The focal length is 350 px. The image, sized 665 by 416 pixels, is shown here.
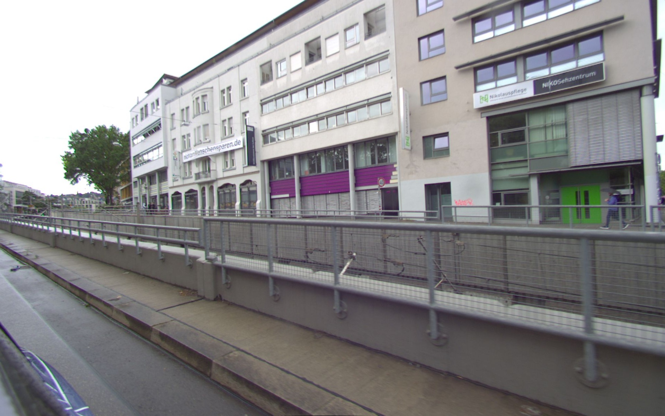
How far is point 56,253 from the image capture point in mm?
10081

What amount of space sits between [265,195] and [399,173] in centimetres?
1564

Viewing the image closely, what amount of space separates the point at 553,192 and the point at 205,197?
35.3 metres

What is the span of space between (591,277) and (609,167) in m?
14.0

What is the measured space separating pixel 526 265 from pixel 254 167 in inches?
1176

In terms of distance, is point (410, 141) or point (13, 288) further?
point (410, 141)

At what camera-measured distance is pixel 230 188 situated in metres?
39.4

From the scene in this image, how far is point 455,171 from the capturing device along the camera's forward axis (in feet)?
73.4

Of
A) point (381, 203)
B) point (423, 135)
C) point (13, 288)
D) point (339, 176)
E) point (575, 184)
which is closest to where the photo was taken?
point (13, 288)

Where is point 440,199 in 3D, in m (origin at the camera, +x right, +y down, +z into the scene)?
(7.75, -0.50, 23.75)

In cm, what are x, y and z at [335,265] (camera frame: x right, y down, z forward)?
(32, 229, 1395)

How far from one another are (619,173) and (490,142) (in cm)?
661

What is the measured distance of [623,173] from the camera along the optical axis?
1844 cm

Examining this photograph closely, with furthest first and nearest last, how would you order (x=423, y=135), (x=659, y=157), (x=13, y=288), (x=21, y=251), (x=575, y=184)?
(x=423, y=135)
(x=575, y=184)
(x=659, y=157)
(x=21, y=251)
(x=13, y=288)

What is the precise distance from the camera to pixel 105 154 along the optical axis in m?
72.3

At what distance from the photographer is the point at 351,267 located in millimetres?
13326

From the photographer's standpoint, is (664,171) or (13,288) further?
(664,171)

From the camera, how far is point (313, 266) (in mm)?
14814

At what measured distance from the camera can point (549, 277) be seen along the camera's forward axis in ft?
29.5

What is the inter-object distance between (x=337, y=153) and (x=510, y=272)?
23.7m

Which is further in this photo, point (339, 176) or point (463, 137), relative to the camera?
point (339, 176)

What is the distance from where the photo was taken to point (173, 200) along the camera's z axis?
4837 centimetres

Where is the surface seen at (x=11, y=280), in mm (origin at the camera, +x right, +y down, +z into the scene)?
(-6556, 1487, 7175)
